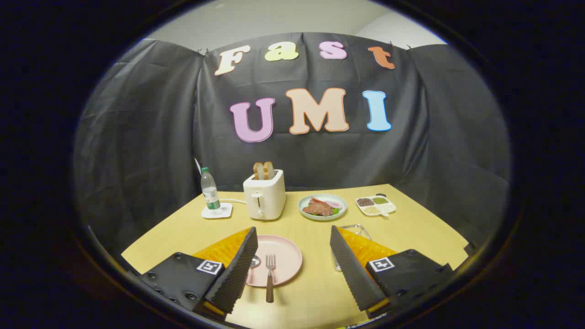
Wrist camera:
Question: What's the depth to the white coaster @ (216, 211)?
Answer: ~57 centimetres

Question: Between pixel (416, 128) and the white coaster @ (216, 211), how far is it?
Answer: ~123 centimetres

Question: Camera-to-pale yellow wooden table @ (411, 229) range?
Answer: ~37 centimetres

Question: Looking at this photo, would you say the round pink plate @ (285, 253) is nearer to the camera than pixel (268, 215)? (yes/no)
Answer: Yes

